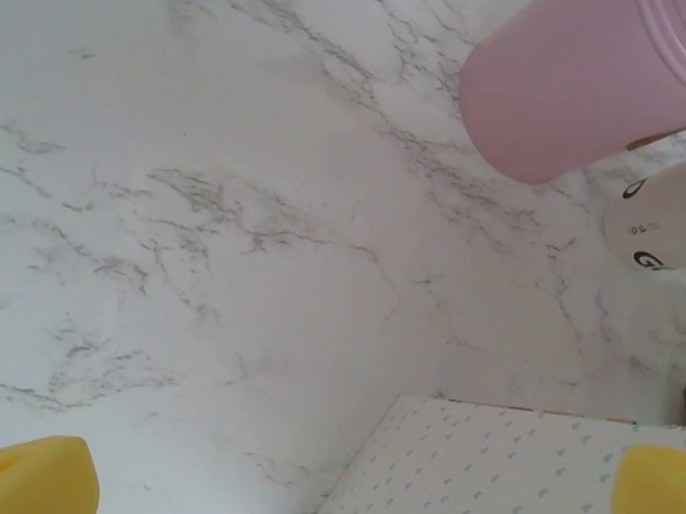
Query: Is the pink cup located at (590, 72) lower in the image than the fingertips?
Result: No.
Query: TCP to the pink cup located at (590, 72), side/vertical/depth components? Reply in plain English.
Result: Approximately 4.6 in to the right, 1.1 in up and 9.6 in forward.
